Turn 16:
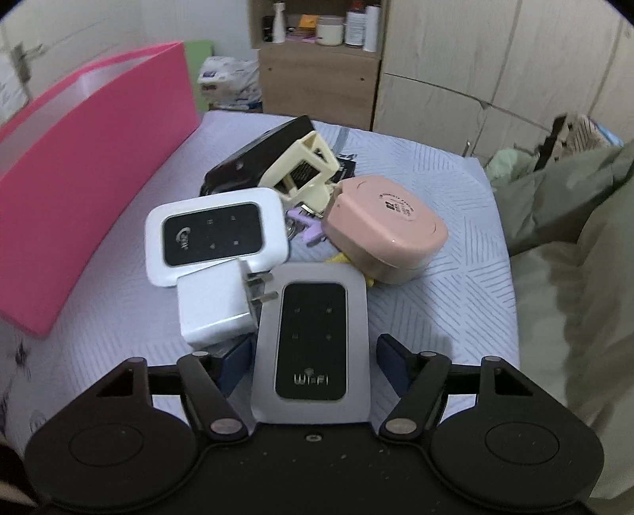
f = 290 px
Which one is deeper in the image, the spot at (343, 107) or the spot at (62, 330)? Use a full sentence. Depth comparison of the spot at (62, 330) and the spot at (343, 107): the farther is the spot at (343, 107).
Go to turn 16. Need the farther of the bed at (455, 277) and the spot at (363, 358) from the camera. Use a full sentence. From the camera's viewpoint, the farther of the bed at (455, 277) and the spot at (363, 358) is the bed at (455, 277).
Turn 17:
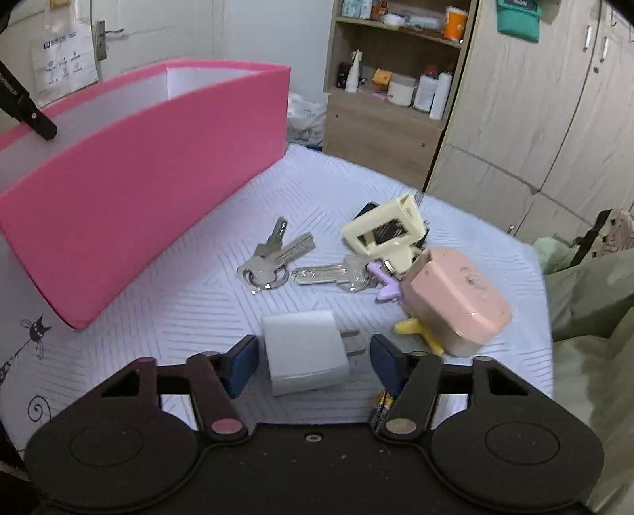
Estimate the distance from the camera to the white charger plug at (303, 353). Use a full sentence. Relative to the camera, the white charger plug at (303, 353) sits at a depth of 12.6 centimetres.
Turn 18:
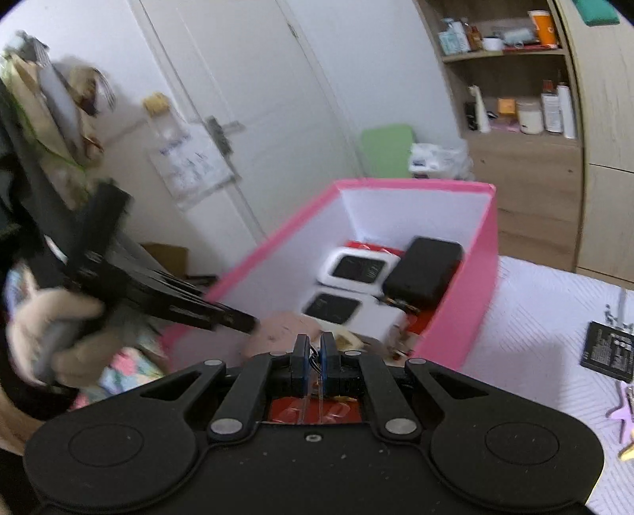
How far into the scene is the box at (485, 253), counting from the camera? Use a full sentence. The distance between the lens and the box at (485, 253) is 21.0 centimetres.
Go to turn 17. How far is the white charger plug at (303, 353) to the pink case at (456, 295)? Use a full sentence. The distance from the white charger plug at (303, 353) to the pink case at (456, 295) is 8.7 centimetres.
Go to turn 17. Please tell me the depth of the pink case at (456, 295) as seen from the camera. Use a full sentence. From the lens, the pink case at (456, 295) is about 14.7 centimetres away.
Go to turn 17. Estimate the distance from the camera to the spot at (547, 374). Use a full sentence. The depth of the spot at (547, 374) is 16.0 centimetres.
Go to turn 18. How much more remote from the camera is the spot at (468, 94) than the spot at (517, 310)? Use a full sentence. Taking the spot at (517, 310) as the reference, the spot at (468, 94) is farther away by 61.8 centimetres.
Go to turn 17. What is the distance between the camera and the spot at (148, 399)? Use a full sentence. The spot at (148, 399) has a depth from the camera of 6.1 centimetres.
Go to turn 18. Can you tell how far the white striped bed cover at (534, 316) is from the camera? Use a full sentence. The estimated depth of the white striped bed cover at (534, 316) from the camera is 21.8 centimetres.
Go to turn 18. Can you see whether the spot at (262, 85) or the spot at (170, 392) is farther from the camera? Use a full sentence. Of the spot at (262, 85) and the spot at (170, 392), the one farther from the camera is the spot at (262, 85).
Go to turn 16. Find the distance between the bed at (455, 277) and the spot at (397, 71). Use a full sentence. The segment joining the bed at (455, 277) and the spot at (397, 71) has a length of 84.2 centimetres.
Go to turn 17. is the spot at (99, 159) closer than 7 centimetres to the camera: no
